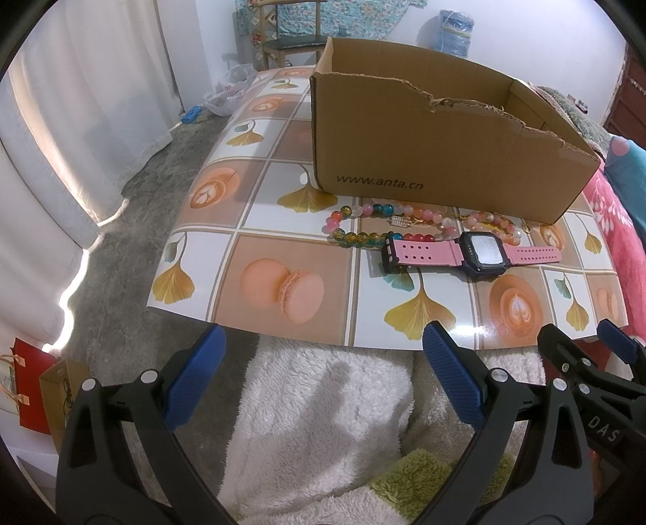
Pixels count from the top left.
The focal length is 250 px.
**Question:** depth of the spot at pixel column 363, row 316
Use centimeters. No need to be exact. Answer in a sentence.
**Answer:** Along the camera's viewing axis, the spot at pixel column 363, row 316 is 16 cm out.

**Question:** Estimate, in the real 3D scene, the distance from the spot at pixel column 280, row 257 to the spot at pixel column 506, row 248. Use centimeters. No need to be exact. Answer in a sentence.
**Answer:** The distance of the spot at pixel column 280, row 257 from the spot at pixel column 506, row 248 is about 20 cm.

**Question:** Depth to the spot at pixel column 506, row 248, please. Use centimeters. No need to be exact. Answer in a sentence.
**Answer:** The distance from the camera to the spot at pixel column 506, row 248 is 18 cm.

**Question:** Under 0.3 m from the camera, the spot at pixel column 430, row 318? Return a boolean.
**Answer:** True

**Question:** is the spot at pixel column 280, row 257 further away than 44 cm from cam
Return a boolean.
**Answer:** False

